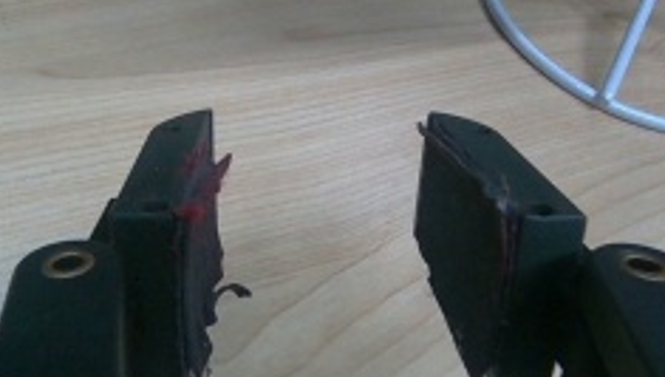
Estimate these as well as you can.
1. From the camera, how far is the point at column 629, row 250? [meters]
0.078 meters
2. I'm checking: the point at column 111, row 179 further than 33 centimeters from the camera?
nope
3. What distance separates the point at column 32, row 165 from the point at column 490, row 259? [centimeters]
13.9 centimeters
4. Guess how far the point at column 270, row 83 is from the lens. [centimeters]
21.6 centimeters
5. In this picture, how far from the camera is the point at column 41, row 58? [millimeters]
194 millimeters
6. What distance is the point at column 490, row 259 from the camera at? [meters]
0.085 meters
